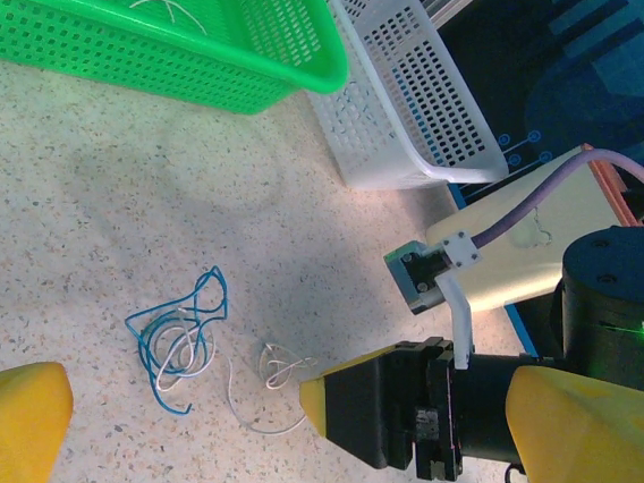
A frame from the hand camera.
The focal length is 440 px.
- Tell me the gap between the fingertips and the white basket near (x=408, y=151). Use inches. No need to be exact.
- 14 inches.
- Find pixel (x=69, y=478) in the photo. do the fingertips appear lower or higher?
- Higher.
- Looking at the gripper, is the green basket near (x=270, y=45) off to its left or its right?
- Left.
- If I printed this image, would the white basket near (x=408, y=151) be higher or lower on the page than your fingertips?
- Higher.
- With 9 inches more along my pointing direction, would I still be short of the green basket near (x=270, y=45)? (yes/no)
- Yes.
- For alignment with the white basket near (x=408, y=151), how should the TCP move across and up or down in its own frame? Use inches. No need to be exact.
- 4 inches right; 2 inches down.
